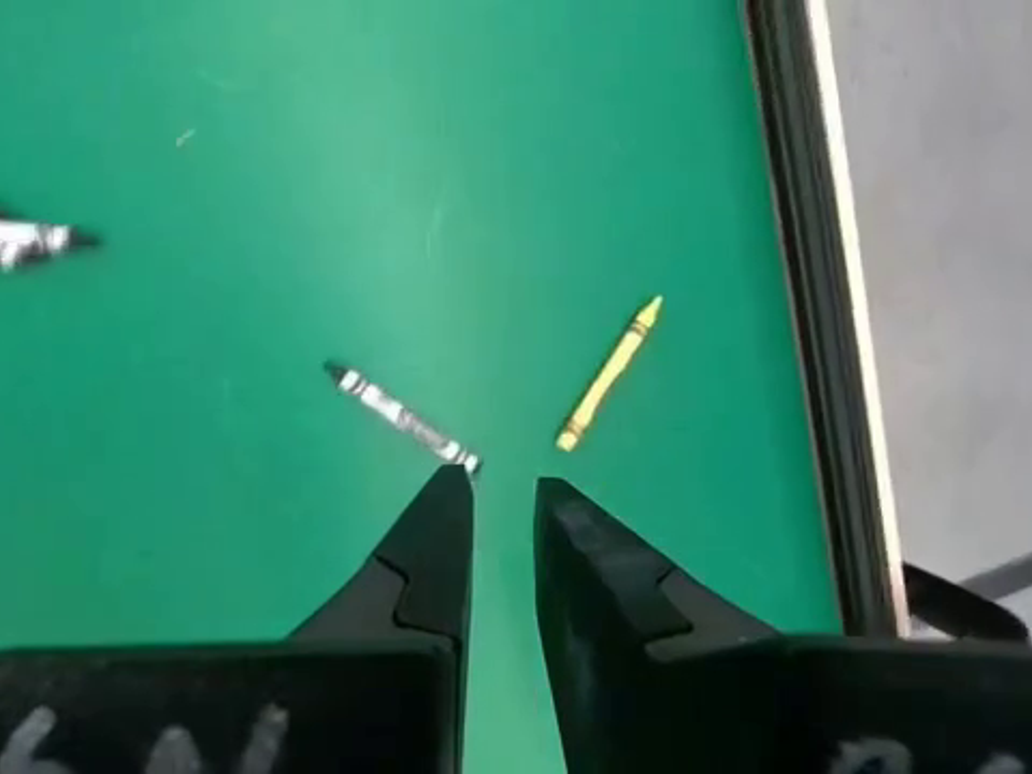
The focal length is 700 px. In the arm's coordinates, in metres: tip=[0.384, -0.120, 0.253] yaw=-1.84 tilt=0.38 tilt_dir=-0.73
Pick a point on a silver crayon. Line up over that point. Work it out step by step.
Silver crayon: pixel (405, 418)
Spot straight below the gripper: (376, 421)
Gap right in the image: about 0.013 m
Gap up in the image: about 0.002 m
Image right, in the arm's axes = (cos(yaw), sin(yaw)) = (cos(-1.84), sin(-1.84)) = (-0.266, -0.964)
Image up, in the arm's axes = (-sin(yaw), cos(yaw)) = (0.964, -0.266)
Move = gap right * image right + gap up * image up = 0.013 * (-0.266, -0.964) + 0.002 * (0.964, -0.266) = (-0.002, -0.013) m
New position = tip + move = (0.384, -0.120) + (-0.002, -0.013) = (0.382, -0.133) m
Length of the move = sqrt((-0.002)^2 + (-0.013)^2) = 0.013 m
Lined up before moving (within 0.02 m)? 0.013 < 0.02, so yes
